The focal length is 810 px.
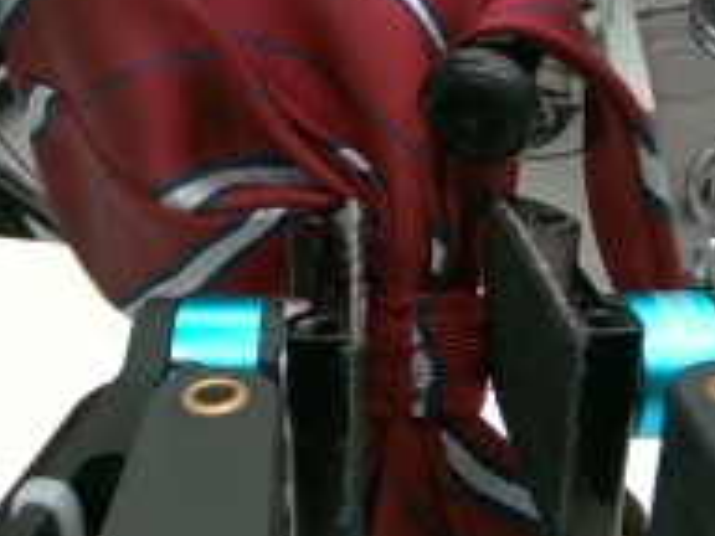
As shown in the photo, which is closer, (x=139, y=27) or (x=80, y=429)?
(x=80, y=429)

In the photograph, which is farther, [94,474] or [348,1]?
[348,1]

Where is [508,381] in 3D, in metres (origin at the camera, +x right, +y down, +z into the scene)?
(0.018, 0.013, 0.096)

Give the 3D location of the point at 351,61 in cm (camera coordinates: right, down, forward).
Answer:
(-0.1, -2.4, 9.4)

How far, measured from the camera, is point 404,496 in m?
0.102

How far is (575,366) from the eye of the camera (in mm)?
77

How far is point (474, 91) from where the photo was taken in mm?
88

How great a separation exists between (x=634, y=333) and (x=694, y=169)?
4.129ft

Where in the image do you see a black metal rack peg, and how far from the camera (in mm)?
[485,102], 88 mm

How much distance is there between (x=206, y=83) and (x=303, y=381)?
39 millimetres

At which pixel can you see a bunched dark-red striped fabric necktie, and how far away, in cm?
[281, 72], 9.7 cm

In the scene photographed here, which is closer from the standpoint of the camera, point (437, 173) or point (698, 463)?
point (698, 463)

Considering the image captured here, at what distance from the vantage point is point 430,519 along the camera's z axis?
4.06 inches

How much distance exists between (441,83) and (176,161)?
35 mm

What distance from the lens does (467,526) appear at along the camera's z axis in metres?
0.100

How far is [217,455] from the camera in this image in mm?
61

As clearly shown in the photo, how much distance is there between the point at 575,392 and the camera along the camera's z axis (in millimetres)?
78

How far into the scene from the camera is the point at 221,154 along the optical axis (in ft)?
0.329
